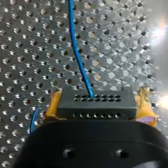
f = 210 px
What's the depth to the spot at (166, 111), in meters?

0.281 meters

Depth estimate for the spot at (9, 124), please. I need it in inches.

11.7 inches

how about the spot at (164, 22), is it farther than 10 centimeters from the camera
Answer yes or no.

Yes

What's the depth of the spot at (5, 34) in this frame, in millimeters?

301 millimeters

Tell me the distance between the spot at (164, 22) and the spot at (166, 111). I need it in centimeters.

12.4 centimeters

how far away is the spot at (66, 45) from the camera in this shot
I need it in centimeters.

29.4 centimeters

